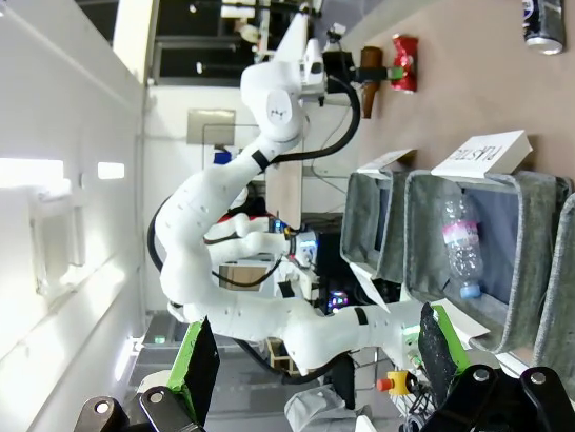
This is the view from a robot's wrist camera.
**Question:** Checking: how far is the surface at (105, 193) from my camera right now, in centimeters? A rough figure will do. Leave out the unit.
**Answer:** 372

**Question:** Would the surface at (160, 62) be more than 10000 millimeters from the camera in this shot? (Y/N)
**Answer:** N

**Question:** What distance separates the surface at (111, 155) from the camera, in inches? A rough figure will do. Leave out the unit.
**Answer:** 153

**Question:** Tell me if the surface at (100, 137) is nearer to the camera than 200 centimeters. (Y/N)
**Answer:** N

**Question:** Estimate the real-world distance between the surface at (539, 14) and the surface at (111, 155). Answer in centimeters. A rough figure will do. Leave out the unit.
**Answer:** 420

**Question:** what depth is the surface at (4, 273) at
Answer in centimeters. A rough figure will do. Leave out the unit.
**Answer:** 178

